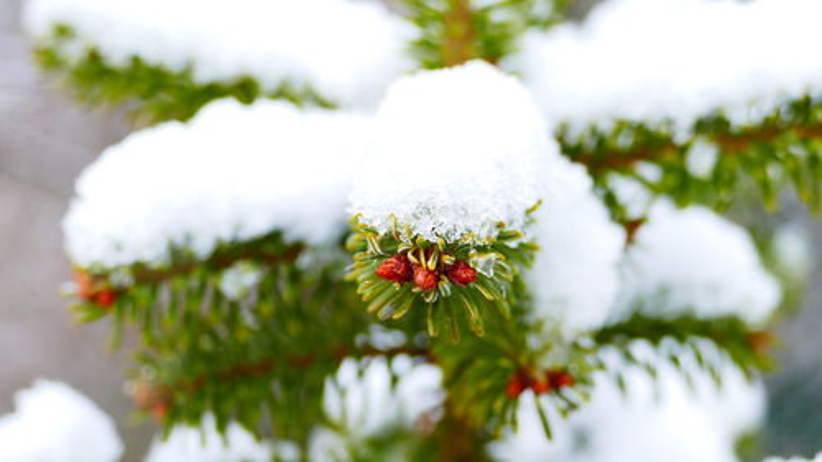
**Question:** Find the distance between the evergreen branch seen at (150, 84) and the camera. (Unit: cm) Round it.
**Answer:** 34 cm.

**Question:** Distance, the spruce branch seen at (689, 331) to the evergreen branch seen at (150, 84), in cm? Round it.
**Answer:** 19 cm.

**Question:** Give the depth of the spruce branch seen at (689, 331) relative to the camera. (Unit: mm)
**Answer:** 328 mm.

